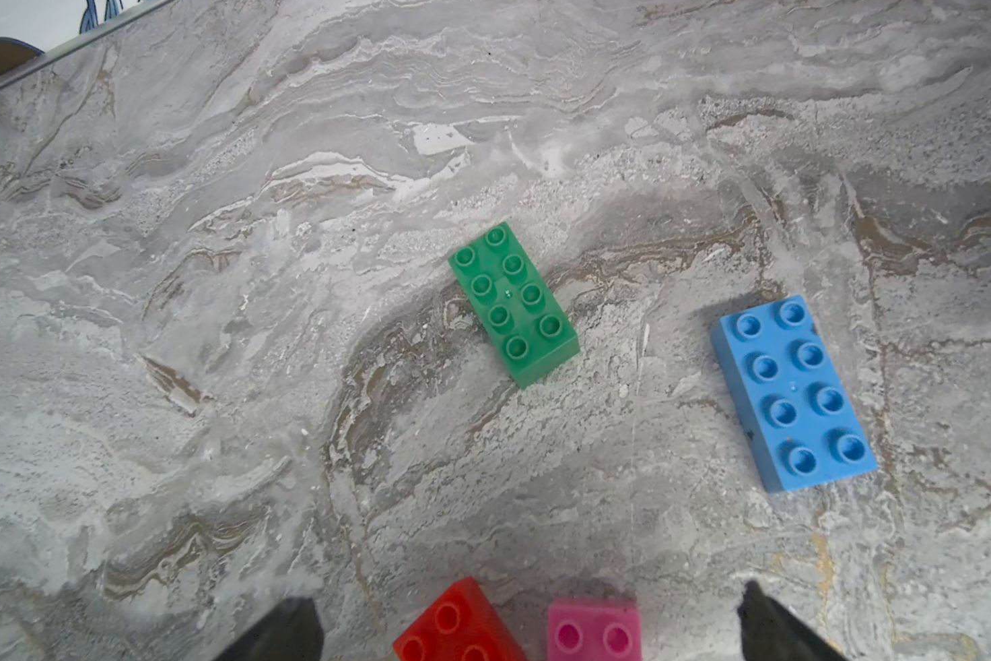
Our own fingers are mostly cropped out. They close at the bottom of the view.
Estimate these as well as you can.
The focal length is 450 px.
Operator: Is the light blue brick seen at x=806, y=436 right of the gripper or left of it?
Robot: right
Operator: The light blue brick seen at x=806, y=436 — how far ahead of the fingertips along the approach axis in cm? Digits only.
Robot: 7.0
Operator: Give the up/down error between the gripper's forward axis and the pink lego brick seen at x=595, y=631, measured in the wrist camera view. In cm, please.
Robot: down by 5.6
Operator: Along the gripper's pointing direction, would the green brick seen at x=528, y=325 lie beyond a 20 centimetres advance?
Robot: nope
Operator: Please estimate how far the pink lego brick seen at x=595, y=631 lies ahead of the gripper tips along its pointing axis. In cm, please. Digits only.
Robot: 3.7
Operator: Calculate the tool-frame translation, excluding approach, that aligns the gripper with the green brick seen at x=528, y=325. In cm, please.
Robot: left by 0.1 and up by 1.7
